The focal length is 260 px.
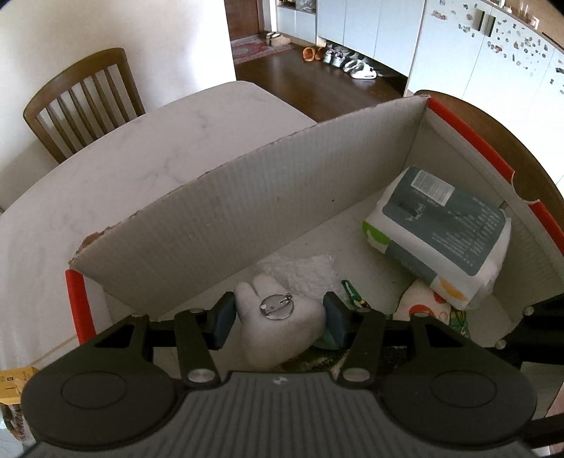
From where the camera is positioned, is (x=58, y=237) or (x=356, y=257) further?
(x=58, y=237)

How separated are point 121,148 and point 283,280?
302mm

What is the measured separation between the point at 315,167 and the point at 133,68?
1.023 m

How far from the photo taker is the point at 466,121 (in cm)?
32.0

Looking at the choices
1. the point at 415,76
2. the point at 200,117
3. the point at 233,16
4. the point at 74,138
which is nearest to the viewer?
the point at 200,117

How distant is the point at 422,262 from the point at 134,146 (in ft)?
1.197

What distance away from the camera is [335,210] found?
230 mm

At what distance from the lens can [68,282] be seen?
10.4cm

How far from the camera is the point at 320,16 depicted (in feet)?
5.486

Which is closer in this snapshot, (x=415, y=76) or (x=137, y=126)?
(x=137, y=126)

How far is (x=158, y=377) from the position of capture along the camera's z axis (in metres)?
0.056

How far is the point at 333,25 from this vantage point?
164.7 cm

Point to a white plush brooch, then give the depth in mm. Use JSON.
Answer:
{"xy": [282, 328], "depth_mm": 127}

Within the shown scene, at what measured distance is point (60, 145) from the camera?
72.7 centimetres

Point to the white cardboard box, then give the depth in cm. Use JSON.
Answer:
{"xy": [247, 201], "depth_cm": 15.8}

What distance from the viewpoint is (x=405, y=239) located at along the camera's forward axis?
17.8cm

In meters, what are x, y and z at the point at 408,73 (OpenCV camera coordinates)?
(0.900, -1.129, 1.432)

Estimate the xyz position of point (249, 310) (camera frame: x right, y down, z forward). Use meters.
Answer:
(-0.016, 0.041, 0.138)

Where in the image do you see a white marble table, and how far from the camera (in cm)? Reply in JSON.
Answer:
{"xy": [123, 169], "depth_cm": 29.1}

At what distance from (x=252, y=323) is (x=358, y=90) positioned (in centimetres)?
200.2
